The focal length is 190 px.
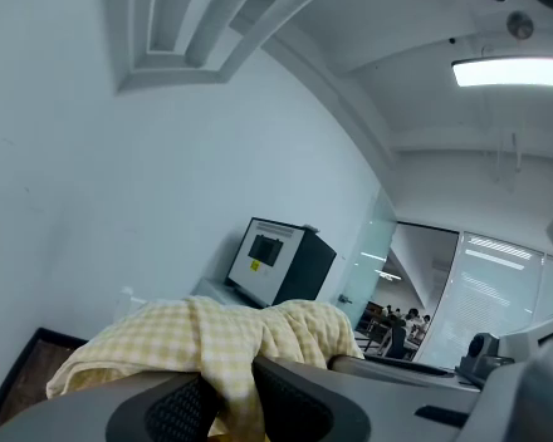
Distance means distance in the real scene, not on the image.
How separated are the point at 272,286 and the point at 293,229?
0.300 metres

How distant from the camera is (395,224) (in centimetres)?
263.8

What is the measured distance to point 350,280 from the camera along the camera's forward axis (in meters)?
2.118

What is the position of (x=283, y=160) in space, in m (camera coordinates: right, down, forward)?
(0.059, -0.457, 1.455)

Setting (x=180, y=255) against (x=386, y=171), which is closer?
(x=180, y=255)

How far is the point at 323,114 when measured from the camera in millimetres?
1713

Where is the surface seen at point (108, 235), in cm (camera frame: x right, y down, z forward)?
(-89.7, 3.7, 78.4)

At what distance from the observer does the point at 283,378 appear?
0.069 metres

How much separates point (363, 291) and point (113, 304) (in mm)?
2686

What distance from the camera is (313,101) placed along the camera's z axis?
64.48 inches

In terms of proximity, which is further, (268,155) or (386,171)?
(386,171)

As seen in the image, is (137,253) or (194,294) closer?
(137,253)

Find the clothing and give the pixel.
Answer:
(211, 330)

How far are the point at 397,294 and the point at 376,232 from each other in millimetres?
2031

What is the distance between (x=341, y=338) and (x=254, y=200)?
48.49 inches

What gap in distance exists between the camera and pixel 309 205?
1644mm

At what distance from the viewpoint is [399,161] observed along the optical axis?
290.3 cm

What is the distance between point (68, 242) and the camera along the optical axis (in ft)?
2.093
